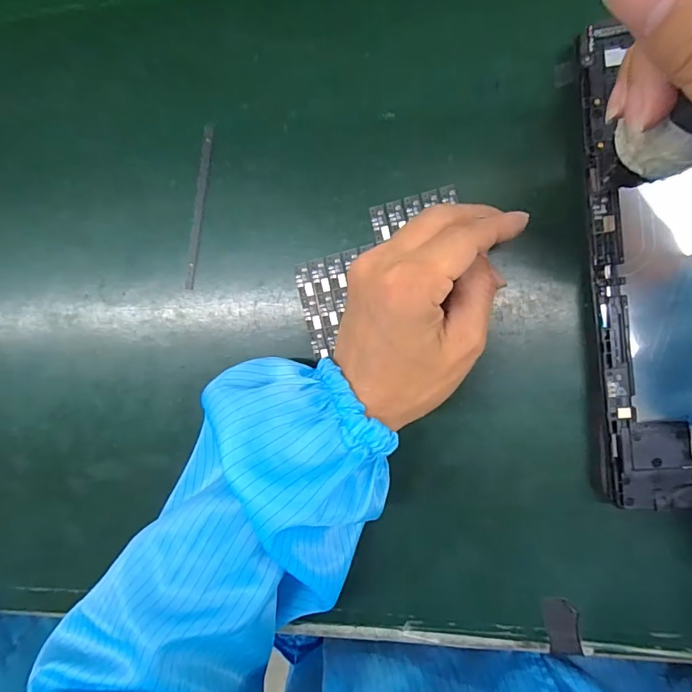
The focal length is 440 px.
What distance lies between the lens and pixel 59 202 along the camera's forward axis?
285mm

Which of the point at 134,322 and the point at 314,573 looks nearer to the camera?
the point at 314,573

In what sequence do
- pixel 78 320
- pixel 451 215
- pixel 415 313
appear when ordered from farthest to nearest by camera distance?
pixel 78 320 → pixel 451 215 → pixel 415 313

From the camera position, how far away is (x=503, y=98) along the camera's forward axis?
239mm

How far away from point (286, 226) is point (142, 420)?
153 mm

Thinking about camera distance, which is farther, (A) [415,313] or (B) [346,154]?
(B) [346,154]

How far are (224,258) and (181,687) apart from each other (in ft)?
0.724

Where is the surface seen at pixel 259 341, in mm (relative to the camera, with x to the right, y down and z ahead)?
(-53, -3, 265)

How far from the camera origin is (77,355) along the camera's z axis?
0.285m

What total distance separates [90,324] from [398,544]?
23.5 cm

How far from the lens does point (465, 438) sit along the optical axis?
0.250 meters

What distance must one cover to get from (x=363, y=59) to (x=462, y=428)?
220 mm

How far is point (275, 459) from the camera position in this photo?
19.8 centimetres

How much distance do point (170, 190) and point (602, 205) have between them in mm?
243

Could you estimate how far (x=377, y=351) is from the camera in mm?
193

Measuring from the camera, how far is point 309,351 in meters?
0.259

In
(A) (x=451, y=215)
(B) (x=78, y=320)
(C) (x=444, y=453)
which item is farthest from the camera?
(B) (x=78, y=320)

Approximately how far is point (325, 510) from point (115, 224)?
221 mm

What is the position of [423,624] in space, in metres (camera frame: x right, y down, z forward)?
(0.045, 0.162, 0.255)

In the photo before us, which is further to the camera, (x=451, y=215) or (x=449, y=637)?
(x=449, y=637)

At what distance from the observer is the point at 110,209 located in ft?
0.910

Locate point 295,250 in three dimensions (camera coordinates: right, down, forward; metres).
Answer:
(-0.030, -0.057, 0.258)

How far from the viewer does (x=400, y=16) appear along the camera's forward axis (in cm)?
24.5
